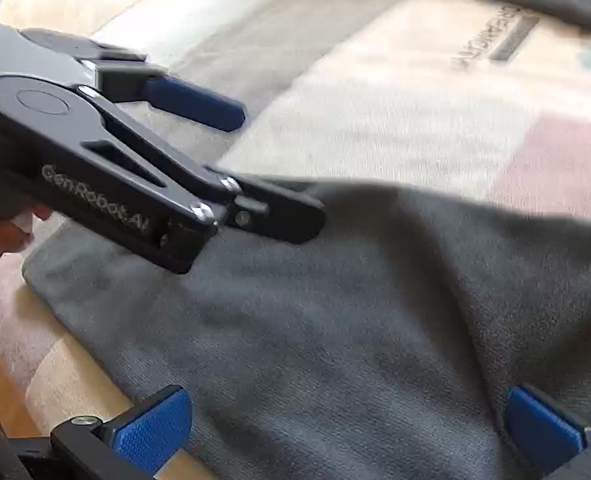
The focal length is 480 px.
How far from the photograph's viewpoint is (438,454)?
0.143m

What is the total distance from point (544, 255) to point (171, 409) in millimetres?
142

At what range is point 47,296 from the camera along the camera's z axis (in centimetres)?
29.8

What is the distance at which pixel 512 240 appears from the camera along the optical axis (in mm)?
187

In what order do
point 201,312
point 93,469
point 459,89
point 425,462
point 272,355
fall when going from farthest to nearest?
point 459,89 > point 201,312 > point 272,355 > point 425,462 > point 93,469

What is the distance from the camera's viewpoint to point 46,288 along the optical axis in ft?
1.002

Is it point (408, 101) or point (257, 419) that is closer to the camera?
point (257, 419)

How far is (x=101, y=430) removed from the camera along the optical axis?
0.094 meters

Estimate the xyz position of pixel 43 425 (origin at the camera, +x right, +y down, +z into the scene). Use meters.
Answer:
(-0.136, 0.093, 0.221)

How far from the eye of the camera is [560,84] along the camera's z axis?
26.9 centimetres

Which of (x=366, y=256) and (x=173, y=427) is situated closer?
(x=173, y=427)

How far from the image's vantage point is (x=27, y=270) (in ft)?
1.091

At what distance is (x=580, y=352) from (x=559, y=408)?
0.053m

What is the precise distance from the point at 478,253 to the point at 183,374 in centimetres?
13.8

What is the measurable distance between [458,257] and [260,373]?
0.311 feet

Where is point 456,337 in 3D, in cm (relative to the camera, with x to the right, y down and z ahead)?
(5.9, 3.6, 17.2)

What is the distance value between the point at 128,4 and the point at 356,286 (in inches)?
65.71

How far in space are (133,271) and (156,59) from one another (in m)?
0.444

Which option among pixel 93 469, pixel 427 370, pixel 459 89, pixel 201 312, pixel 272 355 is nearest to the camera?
pixel 93 469

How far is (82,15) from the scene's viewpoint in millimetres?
1413

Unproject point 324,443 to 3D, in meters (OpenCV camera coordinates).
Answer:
(0.009, 0.071, 0.162)

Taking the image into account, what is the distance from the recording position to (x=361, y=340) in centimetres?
18.8

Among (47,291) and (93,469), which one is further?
(47,291)
